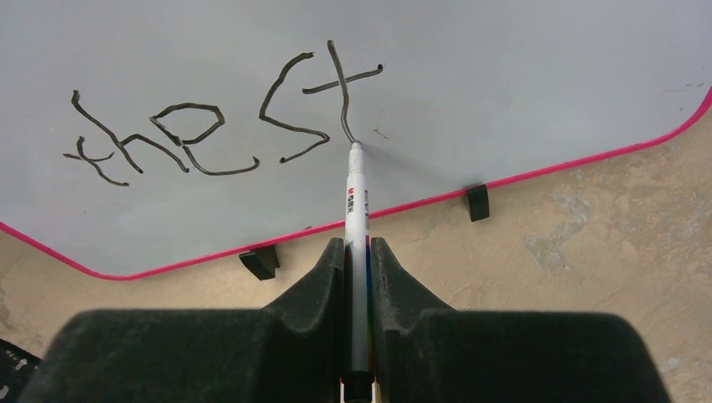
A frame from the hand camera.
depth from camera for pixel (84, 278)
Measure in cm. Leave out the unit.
30.4
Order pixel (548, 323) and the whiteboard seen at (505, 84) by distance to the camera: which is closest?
pixel (548, 323)
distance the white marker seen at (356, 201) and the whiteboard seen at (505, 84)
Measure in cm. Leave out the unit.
9.0
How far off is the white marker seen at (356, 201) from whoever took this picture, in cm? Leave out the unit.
16.1
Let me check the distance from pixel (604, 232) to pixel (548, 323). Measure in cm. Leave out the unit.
27.1
